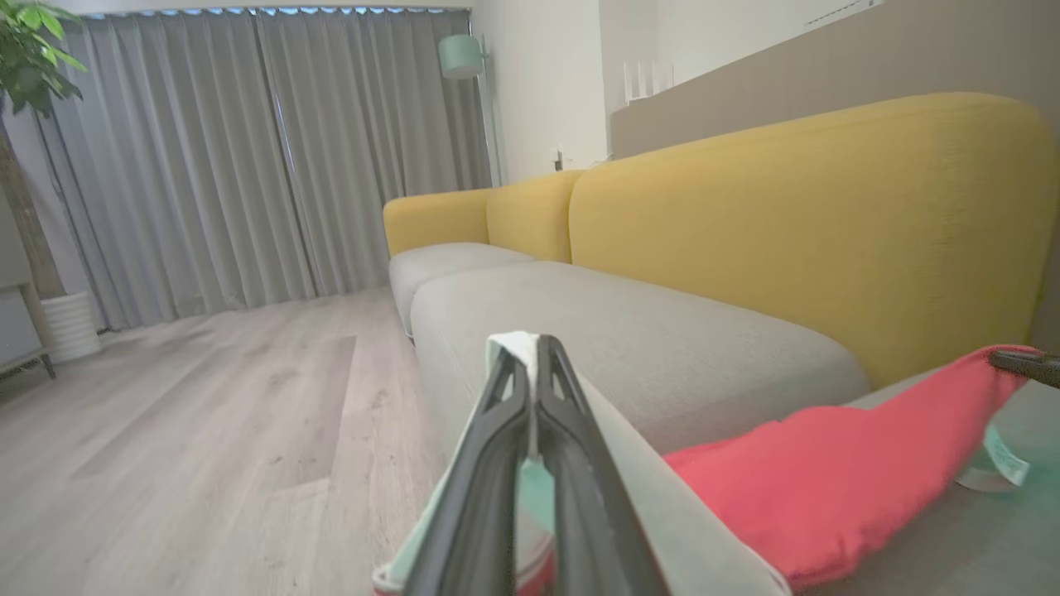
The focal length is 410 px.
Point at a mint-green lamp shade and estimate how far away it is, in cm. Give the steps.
Position in the image: (461, 55)
Edge pixels: (439, 60), (483, 53)
Size in the image = √((483 - 439)² + (60 - 53)²) = 45 px
Actual size ≈ 31.2 cm
Depth = focal length · actual size / size in the image = 410 · 31.2 / 45 = 284.3 cm
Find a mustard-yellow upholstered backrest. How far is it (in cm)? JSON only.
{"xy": [812, 215], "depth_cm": 63.6}
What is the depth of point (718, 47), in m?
1.424
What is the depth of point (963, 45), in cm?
63.3
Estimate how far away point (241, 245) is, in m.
2.970
